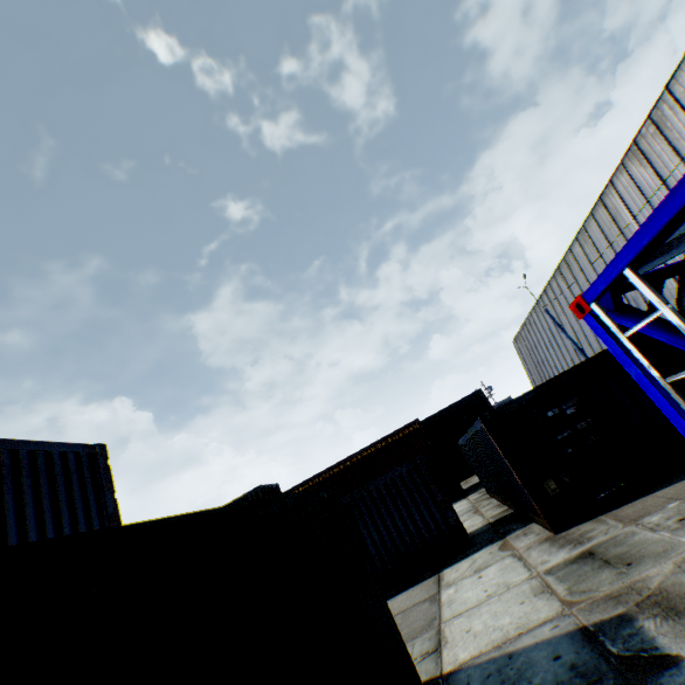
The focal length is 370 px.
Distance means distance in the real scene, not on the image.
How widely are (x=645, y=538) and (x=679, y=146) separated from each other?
60.5ft

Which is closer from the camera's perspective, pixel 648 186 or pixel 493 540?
pixel 493 540

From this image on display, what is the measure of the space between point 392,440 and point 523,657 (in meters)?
23.5

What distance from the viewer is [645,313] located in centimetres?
233

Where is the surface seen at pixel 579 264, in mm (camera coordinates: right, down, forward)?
(17545, -5773, 27394)

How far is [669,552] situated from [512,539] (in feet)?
17.0

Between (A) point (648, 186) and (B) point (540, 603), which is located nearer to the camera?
(B) point (540, 603)

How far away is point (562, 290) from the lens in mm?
31169

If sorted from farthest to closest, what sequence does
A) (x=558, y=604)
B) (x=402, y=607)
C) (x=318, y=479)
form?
(x=318, y=479) → (x=402, y=607) → (x=558, y=604)

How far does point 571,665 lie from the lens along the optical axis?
14.0 ft

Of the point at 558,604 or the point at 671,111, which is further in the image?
the point at 671,111

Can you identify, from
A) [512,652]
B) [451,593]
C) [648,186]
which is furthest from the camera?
[648,186]

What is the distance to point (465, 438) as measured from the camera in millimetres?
15916

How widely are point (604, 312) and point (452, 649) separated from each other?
6190mm

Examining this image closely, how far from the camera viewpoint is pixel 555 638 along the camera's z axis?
16.0 feet

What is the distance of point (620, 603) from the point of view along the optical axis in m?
4.87

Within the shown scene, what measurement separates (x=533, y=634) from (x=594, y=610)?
0.88 meters

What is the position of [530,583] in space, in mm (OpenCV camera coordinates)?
(3416, 4373, 6864)

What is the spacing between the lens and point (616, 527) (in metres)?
7.21

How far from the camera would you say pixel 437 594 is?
9.00m

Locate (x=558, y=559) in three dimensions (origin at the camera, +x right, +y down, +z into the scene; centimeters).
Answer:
(415, 416, 725)

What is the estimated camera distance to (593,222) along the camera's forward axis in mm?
24105

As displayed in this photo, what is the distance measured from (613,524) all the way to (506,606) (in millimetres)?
2878
